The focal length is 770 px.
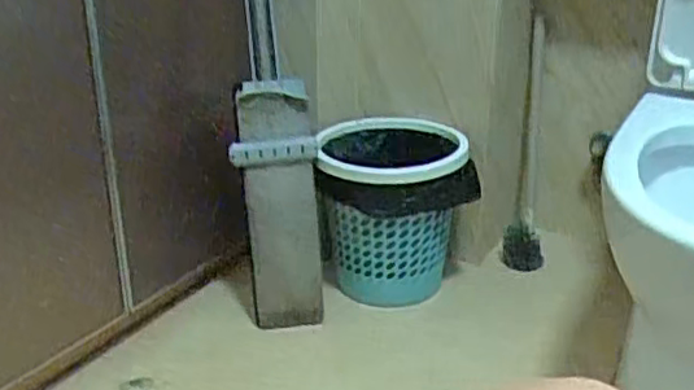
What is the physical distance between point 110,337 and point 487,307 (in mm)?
642

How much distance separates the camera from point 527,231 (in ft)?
4.665

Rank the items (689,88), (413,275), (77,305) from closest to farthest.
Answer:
(689,88) < (77,305) < (413,275)

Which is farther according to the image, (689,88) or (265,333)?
(265,333)

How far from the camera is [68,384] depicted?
110.1 cm

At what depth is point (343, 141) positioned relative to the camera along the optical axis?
1.343 m

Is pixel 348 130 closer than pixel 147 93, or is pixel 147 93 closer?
pixel 147 93

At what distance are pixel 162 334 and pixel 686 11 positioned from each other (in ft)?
2.998

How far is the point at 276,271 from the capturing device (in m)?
1.291

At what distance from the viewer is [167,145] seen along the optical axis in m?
1.189

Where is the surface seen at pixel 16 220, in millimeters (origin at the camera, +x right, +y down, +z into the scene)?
(-481, 38, 1132)

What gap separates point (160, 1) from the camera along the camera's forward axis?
1077 millimetres

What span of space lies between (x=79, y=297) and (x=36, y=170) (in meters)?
0.205

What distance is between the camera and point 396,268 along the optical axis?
1288mm

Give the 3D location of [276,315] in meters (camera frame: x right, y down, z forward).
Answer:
(-0.120, 0.206, 1.319)

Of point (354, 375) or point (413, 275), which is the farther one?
point (413, 275)

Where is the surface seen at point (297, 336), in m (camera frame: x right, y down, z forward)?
(-0.080, 0.230, 1.251)

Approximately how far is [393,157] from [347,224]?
24.5cm

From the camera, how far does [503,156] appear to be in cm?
142.8

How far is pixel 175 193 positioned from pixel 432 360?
1.610 feet

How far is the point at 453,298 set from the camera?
1353mm

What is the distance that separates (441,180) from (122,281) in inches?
20.61

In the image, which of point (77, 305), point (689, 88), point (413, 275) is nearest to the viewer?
point (689, 88)
